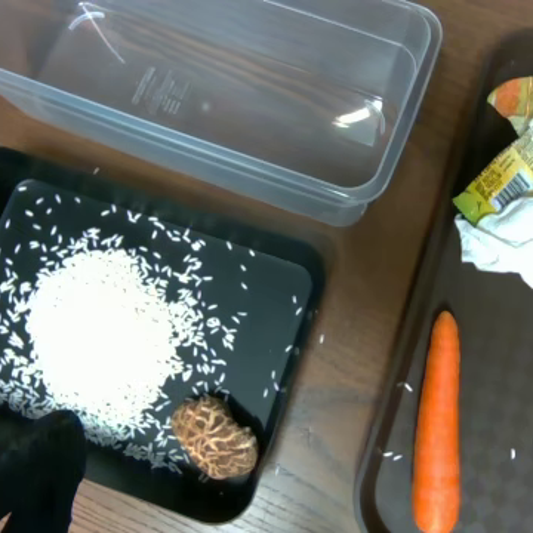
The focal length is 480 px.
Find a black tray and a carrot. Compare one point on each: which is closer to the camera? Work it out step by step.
Black tray: at (283, 258), depth ≈ 35.8 cm
Carrot: at (437, 489), depth ≈ 29.9 cm
Compare the depths: 29.9 < 35.8
Answer: carrot
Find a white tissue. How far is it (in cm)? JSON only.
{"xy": [526, 242], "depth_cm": 32.6}
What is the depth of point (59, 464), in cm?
8.7
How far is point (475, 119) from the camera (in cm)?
37.1
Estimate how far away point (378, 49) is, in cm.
32.7
